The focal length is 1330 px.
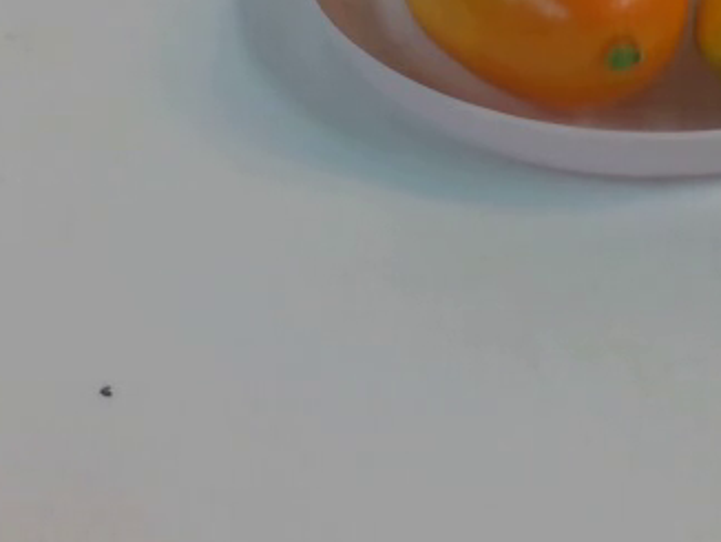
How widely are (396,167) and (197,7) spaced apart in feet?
0.313

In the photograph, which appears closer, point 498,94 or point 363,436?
point 363,436

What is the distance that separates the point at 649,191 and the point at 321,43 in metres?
0.106

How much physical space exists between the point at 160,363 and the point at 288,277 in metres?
0.037

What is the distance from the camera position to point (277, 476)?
0.878 feet

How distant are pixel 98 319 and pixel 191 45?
0.346 ft

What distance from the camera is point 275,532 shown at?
25.9 cm

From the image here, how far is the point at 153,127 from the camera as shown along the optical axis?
351 mm

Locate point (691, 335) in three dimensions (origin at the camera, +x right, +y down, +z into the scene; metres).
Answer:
(0.071, 0.014, 0.287)

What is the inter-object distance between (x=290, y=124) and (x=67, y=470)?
116mm

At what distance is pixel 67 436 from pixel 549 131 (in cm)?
12.6

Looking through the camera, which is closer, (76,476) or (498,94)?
(76,476)

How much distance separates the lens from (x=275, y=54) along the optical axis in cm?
37.0

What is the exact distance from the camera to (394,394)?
0.281 meters

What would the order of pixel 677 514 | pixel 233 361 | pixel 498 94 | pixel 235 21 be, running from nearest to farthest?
pixel 677 514, pixel 233 361, pixel 498 94, pixel 235 21

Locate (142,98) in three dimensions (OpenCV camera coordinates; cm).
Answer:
(-5.9, -4.7, 36.0)

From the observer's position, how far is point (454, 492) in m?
0.262

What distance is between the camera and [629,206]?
316 mm

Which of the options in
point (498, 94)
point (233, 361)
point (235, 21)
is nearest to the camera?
point (233, 361)

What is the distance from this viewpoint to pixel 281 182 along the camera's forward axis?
1.087ft

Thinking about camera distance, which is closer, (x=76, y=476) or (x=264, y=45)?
(x=76, y=476)

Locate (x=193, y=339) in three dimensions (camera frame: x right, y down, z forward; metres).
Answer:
(-0.037, 0.015, 0.296)

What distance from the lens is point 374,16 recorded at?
368 mm
